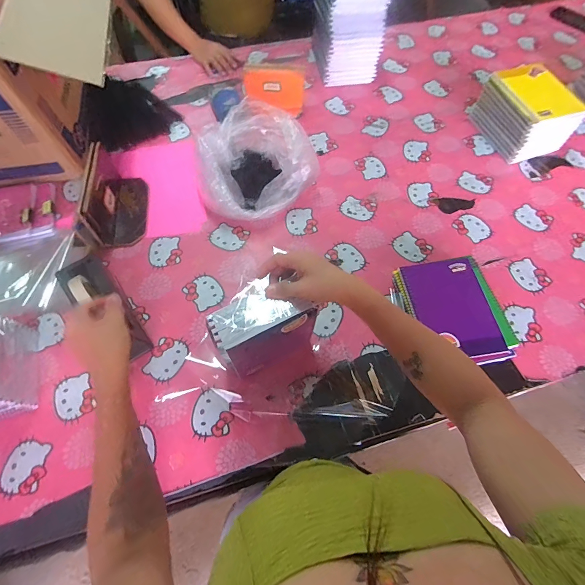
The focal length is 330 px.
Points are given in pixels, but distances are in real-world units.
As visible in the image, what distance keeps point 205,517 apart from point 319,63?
1717mm

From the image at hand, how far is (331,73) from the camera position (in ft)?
3.275

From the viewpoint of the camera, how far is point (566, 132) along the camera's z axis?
2.831 feet

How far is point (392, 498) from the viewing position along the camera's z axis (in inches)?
11.16

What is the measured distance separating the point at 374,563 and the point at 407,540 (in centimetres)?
3.0

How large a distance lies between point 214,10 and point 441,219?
45.06 inches

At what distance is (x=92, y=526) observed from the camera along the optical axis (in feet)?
1.175

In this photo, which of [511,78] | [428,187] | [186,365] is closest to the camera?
[186,365]

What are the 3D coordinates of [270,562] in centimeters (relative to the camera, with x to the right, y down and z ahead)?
(-1.5, 19.1, 23.2)

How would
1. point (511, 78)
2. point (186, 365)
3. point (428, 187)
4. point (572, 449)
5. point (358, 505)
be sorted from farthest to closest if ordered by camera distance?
point (572, 449)
point (511, 78)
point (428, 187)
point (186, 365)
point (358, 505)

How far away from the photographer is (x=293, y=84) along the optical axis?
2.992 ft

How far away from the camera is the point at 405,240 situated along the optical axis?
0.781 metres

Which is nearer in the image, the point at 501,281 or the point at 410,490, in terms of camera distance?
the point at 410,490

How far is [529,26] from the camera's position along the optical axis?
1218 mm

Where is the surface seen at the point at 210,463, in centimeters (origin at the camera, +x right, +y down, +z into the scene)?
(-14.2, 29.7, 57.2)

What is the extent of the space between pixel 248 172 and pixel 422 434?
69.9 cm

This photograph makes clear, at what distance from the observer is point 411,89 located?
1.036 meters

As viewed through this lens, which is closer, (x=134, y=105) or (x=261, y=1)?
(x=134, y=105)

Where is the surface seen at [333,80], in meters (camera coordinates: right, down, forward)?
(0.126, -0.656, 1.020)

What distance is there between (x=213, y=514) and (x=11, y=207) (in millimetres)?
1268

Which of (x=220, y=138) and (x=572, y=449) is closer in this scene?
(x=220, y=138)

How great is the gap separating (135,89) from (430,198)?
930 millimetres

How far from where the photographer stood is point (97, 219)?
701 mm
